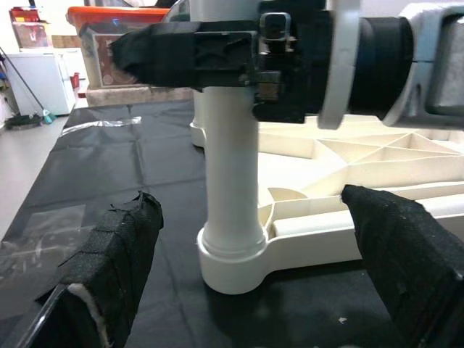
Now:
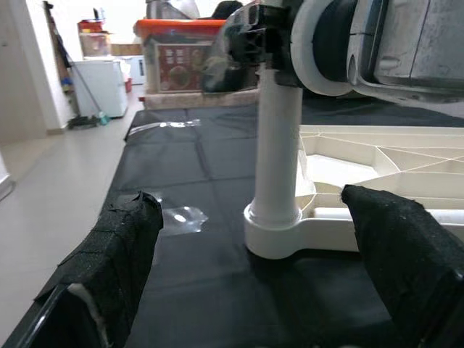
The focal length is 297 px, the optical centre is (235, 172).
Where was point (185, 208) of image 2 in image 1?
hidden
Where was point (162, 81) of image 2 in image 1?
[103, 75]
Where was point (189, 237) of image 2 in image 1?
hidden
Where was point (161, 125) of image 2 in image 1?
[96, 124]
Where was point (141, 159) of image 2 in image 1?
[68, 166]
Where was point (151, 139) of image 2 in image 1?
[83, 141]
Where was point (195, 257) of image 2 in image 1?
hidden
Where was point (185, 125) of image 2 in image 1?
[123, 123]
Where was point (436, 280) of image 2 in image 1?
on the gripper
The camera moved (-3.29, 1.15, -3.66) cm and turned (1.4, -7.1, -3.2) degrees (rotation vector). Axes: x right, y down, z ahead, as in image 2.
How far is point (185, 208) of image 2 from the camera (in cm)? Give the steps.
In image 1: hidden, so can't triangulate
Depth by eye ≈ 35.4 cm
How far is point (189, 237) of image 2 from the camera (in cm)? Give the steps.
In image 1: hidden, so can't triangulate
Depth by eye ≈ 29.8 cm
